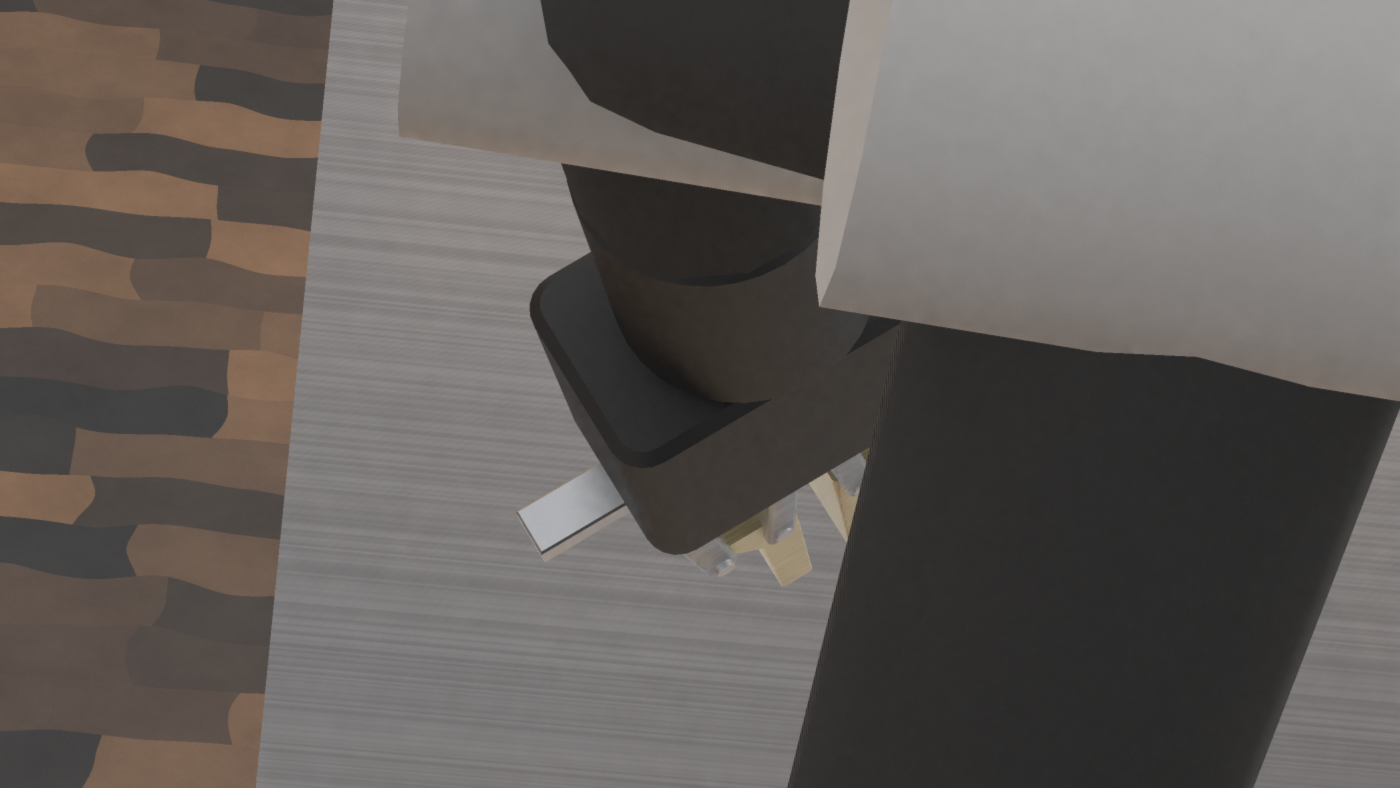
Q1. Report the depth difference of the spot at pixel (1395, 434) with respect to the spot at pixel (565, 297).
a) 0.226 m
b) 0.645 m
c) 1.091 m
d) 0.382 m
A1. d

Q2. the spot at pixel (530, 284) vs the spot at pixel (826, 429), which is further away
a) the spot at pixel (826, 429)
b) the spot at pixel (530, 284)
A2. b

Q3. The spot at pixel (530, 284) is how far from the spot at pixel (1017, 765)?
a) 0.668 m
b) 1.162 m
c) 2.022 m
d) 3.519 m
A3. a

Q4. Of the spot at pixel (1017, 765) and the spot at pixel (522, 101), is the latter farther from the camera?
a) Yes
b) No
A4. a

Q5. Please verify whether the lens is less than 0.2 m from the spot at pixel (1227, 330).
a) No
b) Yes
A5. a

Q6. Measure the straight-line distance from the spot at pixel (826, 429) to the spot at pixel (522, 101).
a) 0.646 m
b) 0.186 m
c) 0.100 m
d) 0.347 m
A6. b

